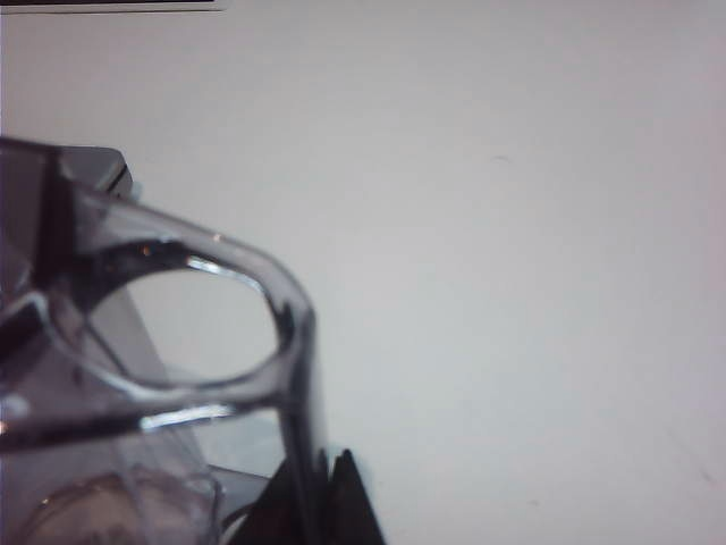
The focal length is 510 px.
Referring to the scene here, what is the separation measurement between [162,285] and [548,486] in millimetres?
152

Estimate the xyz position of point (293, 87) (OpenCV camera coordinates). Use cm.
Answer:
(-4.5, -10.9, 30.7)

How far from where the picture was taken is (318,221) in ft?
0.730

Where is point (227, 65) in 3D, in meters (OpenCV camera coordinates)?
(-0.091, -0.132, 0.332)

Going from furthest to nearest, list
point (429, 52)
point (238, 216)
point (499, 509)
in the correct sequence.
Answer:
point (429, 52) → point (238, 216) → point (499, 509)

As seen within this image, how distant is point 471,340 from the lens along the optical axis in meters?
0.176

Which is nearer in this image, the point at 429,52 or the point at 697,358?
the point at 697,358

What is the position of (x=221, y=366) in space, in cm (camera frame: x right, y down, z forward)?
(-5.0, 3.2, 17.4)

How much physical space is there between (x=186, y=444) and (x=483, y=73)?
0.851 feet

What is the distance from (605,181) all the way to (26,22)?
1.459 feet

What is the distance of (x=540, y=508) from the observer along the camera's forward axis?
138 millimetres

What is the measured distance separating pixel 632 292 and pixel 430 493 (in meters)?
0.105

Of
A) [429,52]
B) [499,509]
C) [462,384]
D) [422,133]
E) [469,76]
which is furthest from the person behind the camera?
[429,52]

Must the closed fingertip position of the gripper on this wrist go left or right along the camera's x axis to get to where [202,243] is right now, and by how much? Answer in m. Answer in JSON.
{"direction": "left", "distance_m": 0.062}

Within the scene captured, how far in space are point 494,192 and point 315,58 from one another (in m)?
0.170

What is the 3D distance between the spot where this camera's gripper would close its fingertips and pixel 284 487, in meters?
0.012

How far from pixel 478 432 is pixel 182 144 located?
0.208m

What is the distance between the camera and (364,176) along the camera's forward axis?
0.243 metres

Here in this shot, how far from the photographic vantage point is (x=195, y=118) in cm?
28.8

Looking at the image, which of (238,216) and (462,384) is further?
(238,216)

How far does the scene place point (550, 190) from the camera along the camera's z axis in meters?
0.230

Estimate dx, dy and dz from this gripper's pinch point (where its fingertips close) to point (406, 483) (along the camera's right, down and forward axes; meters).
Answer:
(0.019, 0.022, 0.048)

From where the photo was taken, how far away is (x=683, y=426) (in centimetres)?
15.2

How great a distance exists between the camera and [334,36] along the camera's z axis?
356 millimetres

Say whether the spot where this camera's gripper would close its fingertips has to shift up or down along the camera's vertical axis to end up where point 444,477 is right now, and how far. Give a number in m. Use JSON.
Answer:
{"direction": "down", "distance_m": 0.021}

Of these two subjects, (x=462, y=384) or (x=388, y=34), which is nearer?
(x=462, y=384)

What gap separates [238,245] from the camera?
214 mm
